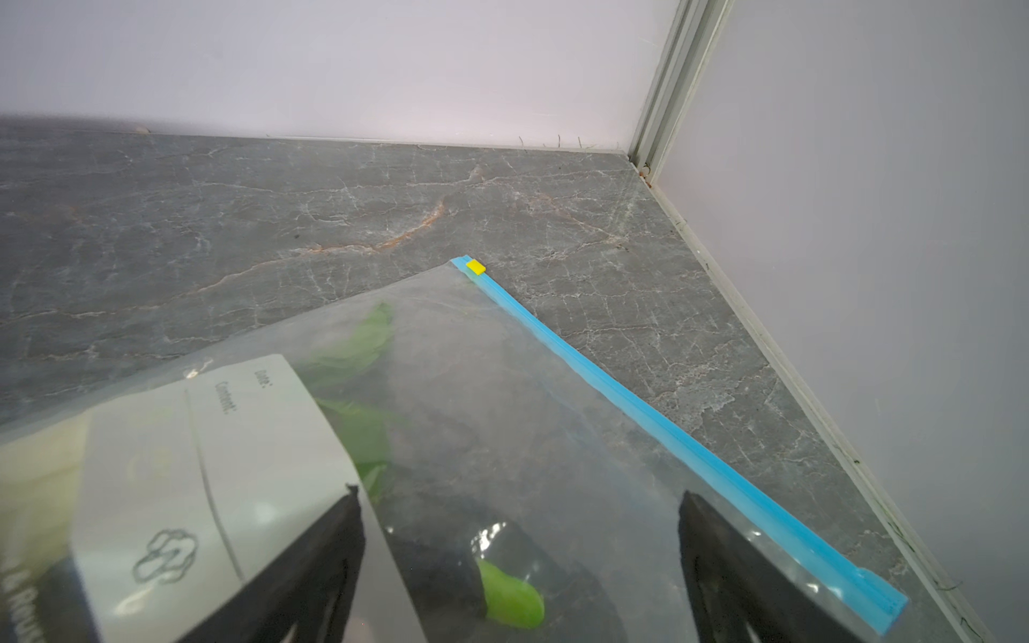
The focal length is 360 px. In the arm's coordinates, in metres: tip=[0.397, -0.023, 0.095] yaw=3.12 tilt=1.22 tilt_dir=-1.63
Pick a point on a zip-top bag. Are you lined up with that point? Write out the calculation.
Zip-top bag: pixel (501, 378)
Going straight down, the gripper lands at: (496, 572)
Error right in the picture ≈ 0.000 m
Error up in the picture ≈ 0.090 m
Picture right, in the arm's axes = (cos(yaw), sin(yaw)) = (cos(3.12), sin(3.12)) = (-1.000, 0.022)
Picture up, in the arm's axes = (-sin(yaw), cos(yaw)) = (-0.022, -1.000)
Move = error right · picture right + error up · picture up = 0.000 · (-1.000, 0.022) + 0.090 · (-0.022, -1.000) = (-0.002, -0.090) m
New position = tip + move = (0.397, -0.023) + (-0.002, -0.090) = (0.395, -0.113) m
Length of the move = √((-0.002)² + (-0.090)²) = 0.090 m
Lined up (within 0.02 m)? 0.090 ≥ 0.02, so no
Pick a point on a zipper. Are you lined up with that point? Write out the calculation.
Zipper: pixel (641, 411)
Going straight down, the gripper lands at: (496, 572)
Error right in the picture ≈ 0.083 m
Error up in the picture ≈ 0.076 m
Picture right, in the arm's axes = (cos(yaw), sin(yaw)) = (cos(3.12), sin(3.12)) = (-1.000, 0.022)
Picture up, in the arm's axes = (-sin(yaw), cos(yaw)) = (-0.022, -1.000)
Move = error right · picture right + error up · picture up = 0.083 · (-1.000, 0.022) + 0.076 · (-0.022, -1.000) = (-0.085, -0.074) m
New position = tip + move = (0.397, -0.023) + (-0.085, -0.074) = (0.312, -0.097) m
Length of the move = √((-0.085)² + (-0.074)²) = 0.113 m
Lined up (within 0.02 m)? 0.113 ≥ 0.02, so no
